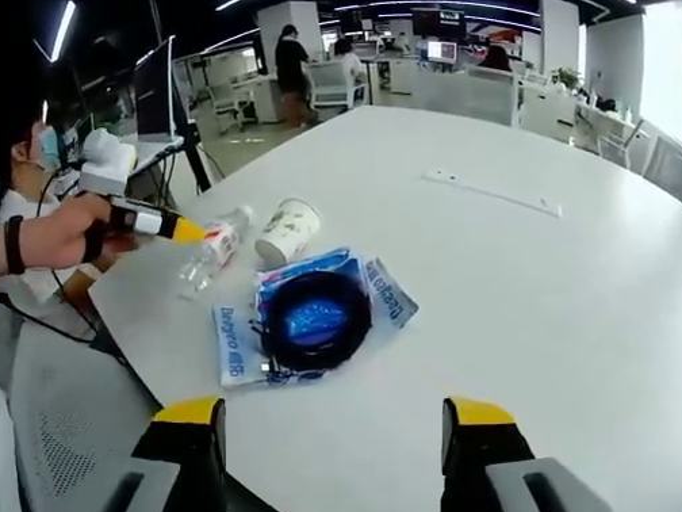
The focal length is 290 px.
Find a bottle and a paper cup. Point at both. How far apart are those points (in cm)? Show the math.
Bottle: pixel (229, 228), depth: about 39.8 cm
Paper cup: pixel (295, 221), depth: about 36.7 cm
Offset in the image plane: about 10.2 cm
Depth offset = 39.8 - 36.7 = 3.1 cm
Straight-line distance = sqrt(offset in the image plane^2 + depth offset^2) = sqrt(10.2^2 + 3.1^2) = 10.7 cm
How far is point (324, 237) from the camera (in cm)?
42.2
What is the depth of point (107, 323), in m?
0.352
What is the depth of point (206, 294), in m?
0.369
